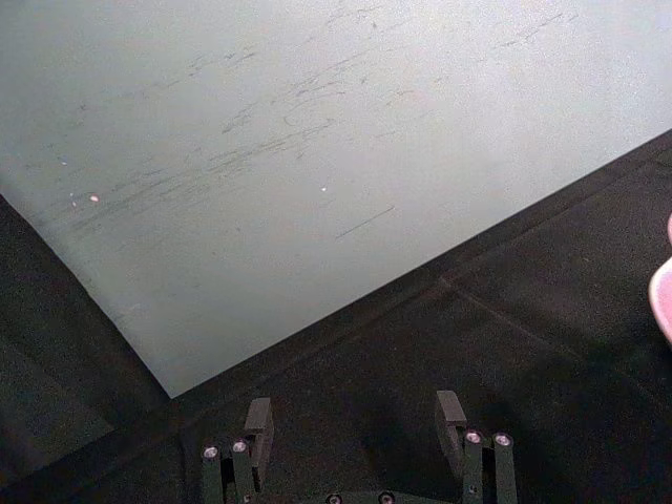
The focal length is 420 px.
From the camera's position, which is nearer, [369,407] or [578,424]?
[578,424]

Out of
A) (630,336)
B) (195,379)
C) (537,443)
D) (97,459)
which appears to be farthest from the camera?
(195,379)

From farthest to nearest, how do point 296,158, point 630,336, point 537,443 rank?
point 296,158
point 630,336
point 537,443

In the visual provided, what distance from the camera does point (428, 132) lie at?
2.462 feet

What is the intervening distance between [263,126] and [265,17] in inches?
6.14

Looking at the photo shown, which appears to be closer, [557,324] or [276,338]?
[557,324]

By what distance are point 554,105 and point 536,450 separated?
77.5 cm

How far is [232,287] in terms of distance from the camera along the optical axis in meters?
0.709

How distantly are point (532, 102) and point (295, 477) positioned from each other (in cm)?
79.9

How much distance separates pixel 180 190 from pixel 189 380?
1.106 ft

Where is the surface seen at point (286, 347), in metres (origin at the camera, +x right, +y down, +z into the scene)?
(-0.052, 0.102, 0.416)

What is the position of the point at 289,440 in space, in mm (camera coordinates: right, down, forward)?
(-37, 148, 312)

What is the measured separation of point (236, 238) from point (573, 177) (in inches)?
28.81

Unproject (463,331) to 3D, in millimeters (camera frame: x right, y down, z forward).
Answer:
(106, 72, 348)

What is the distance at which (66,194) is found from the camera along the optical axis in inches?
23.10

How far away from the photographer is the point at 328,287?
0.771 meters

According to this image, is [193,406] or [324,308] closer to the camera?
[193,406]

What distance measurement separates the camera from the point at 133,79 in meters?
0.573

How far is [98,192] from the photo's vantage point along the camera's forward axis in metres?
0.599

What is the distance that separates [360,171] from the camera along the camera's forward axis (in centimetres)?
72.7

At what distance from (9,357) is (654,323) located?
69.1 centimetres

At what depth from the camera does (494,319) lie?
34.8 cm

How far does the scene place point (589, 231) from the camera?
40.1cm
